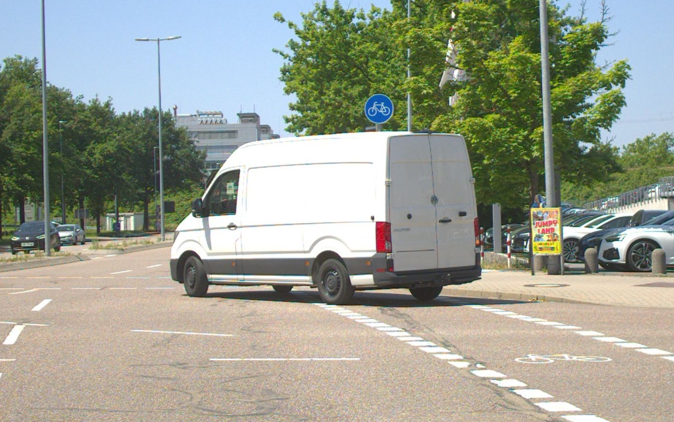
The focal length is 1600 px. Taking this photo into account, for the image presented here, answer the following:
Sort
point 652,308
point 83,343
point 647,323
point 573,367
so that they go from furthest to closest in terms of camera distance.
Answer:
point 652,308 > point 647,323 > point 83,343 > point 573,367

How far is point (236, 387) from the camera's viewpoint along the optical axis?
1282 cm

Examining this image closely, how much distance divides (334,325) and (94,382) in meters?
6.23

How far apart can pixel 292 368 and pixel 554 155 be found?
18.8 metres

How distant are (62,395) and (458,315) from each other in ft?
30.6

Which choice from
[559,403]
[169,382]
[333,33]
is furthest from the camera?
[333,33]

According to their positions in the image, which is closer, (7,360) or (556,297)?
(7,360)

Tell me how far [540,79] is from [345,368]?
19.6 meters

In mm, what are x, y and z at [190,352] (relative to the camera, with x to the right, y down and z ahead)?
(-1451, 1385, 15852)

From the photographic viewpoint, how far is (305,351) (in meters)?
15.9

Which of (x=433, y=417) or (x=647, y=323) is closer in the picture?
(x=433, y=417)

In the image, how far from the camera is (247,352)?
15780 mm

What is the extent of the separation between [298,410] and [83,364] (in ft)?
12.5

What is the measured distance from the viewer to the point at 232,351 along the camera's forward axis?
15.9 m

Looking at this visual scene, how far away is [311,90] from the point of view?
64153mm

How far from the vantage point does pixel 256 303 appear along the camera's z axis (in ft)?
79.1

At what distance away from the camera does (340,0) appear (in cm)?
6524

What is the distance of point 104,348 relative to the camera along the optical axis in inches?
642

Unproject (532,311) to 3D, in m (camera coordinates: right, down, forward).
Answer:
(2.65, 1.35, 21.67)

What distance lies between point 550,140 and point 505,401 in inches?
810

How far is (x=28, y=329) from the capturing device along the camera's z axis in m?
18.9

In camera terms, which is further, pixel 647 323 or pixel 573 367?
pixel 647 323

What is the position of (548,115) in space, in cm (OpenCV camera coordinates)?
(453, -202, 3415)
